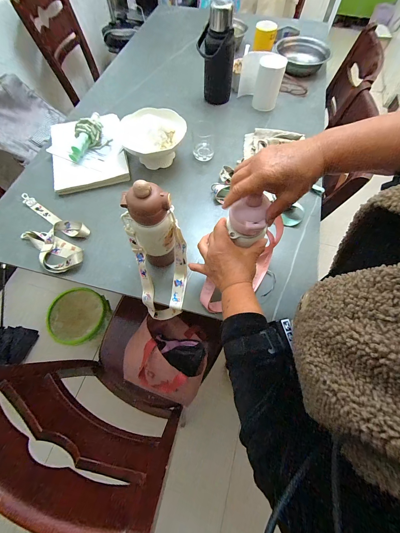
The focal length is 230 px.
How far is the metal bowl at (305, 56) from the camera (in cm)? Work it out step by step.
Endpoints: (274, 50), (330, 51)
Real size ~ 22.4 cm
Size in pixels = sqrt((330 - 274)**2 + (51 - 50)**2) = 56 px
Distance from the camera = focal length * real size / size in pixels = 230 * 22.4 / 56 = 92.0 cm
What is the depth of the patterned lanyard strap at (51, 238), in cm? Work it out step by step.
Endpoints: (21, 195), (90, 232)
Real size ~ 19.9 cm
Size in pixels = sqrt((90 - 21)**2 + (232 - 195)**2) = 78 px
Distance from the camera = focal length * real size / size in pixels = 230 * 19.9 / 78 = 58.7 cm
